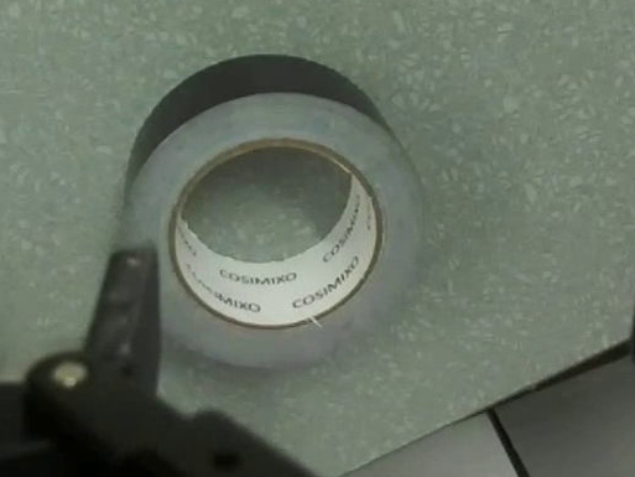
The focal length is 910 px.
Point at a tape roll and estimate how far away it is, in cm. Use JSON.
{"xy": [261, 314], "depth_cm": 36.5}
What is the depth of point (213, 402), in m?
0.44
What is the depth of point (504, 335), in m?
0.42
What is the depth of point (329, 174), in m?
0.39
